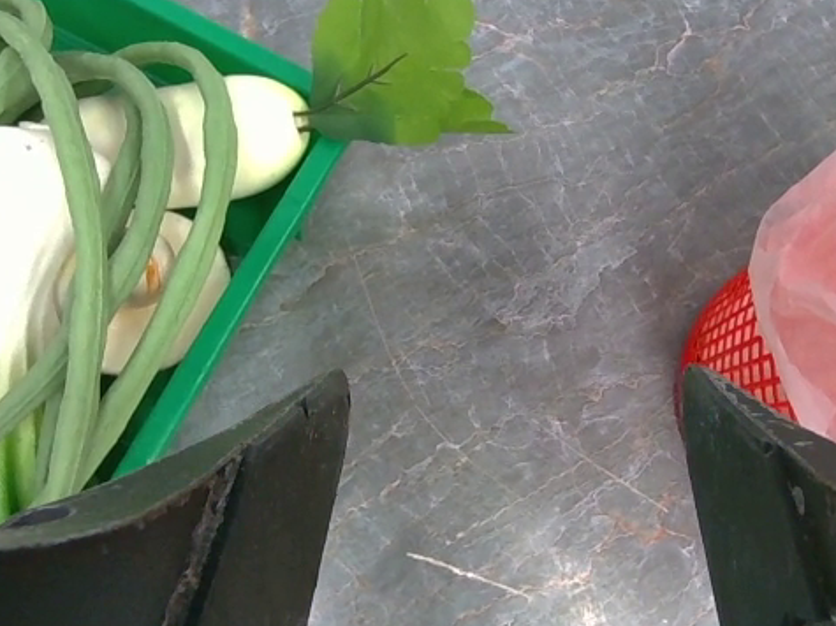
Question: Given the gripper's current pointing direction, how far ahead of the fingertips is the green tray at (102, 11)? A rough figure will do. Answer in a sentence.
Answer: Projected onto the approach axis, the distance from the fingertips to the green tray at (102, 11) comes to 233mm.

Question: Is the gripper more to the left than the green tray at (102, 11) is? True or false?
Answer: false

